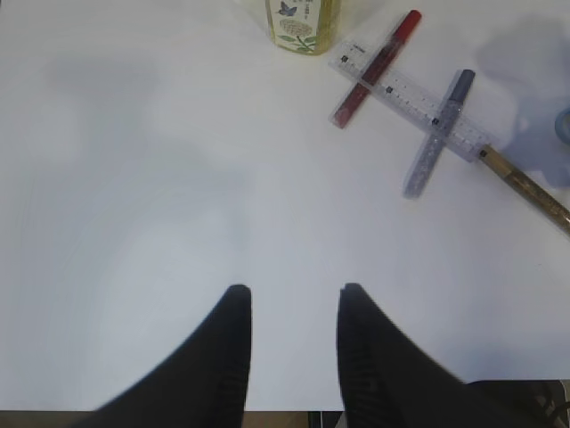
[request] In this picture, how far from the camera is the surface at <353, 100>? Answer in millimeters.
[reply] 403 mm.
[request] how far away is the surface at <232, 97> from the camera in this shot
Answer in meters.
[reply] 0.416 m.
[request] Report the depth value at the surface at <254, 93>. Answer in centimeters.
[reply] 41.6 cm.
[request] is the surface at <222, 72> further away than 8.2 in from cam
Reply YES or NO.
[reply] YES.
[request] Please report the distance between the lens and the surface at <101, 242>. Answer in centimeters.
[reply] 40.2 cm.
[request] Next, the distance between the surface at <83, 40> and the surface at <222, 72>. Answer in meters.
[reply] 0.140 m.
